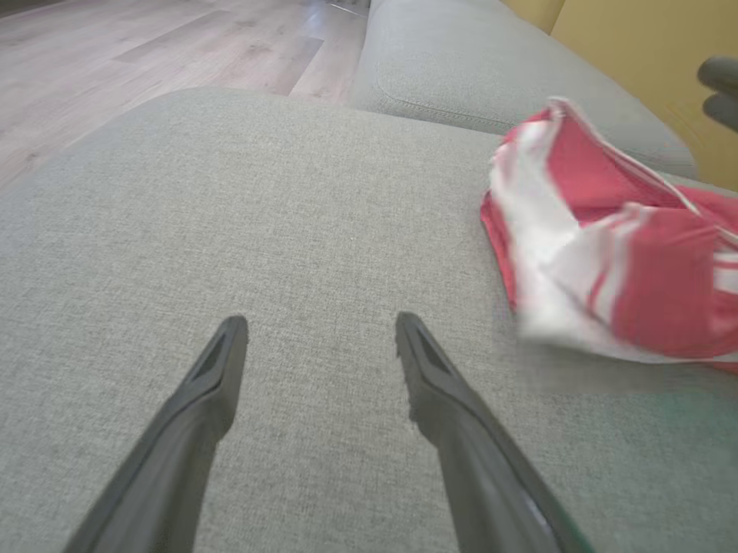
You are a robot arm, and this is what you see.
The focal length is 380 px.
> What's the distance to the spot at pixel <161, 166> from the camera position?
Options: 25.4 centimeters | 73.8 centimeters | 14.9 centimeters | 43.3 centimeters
25.4 centimeters
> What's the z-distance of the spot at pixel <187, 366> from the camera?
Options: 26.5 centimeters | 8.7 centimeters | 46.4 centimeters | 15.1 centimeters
15.1 centimeters
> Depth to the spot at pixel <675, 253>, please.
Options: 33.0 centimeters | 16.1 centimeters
16.1 centimeters
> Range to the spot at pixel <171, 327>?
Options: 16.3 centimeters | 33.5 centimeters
16.3 centimeters
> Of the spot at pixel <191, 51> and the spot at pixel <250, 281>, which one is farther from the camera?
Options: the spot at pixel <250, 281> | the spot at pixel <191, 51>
the spot at pixel <191, 51>
